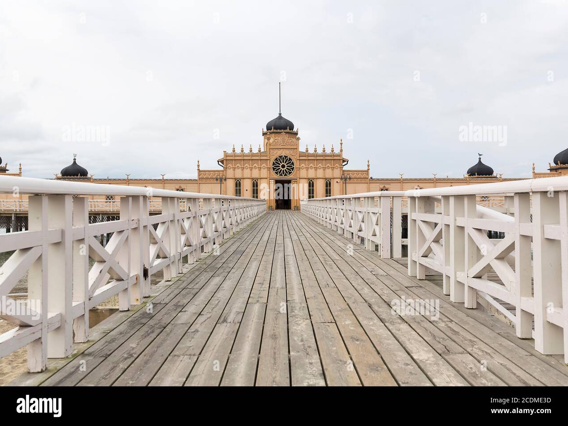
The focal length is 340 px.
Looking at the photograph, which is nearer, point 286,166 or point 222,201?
point 222,201

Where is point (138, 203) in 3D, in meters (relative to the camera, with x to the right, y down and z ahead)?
(-1.73, -0.11, 4.00)

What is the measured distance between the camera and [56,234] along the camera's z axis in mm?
2478

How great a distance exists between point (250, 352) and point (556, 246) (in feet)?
8.18

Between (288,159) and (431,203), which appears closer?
(431,203)

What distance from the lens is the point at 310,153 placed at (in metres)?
45.9

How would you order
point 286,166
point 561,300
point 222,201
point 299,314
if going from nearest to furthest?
1. point 561,300
2. point 299,314
3. point 222,201
4. point 286,166

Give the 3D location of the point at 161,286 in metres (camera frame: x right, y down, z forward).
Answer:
(-1.75, 1.05, 4.79)

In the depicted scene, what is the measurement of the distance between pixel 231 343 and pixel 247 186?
4382cm

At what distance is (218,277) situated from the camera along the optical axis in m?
5.31

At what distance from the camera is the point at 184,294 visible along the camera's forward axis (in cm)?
437

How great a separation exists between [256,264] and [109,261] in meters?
3.36

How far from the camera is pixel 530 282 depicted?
2861mm

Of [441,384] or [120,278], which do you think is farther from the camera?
[120,278]

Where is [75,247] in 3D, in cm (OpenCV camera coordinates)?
(-174, 29, 281)

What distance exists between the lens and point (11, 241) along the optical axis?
6.69 feet

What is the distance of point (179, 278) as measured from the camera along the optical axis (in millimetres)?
5312

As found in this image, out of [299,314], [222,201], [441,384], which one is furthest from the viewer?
[222,201]

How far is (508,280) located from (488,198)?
103ft

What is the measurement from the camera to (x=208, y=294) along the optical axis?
14.2 feet
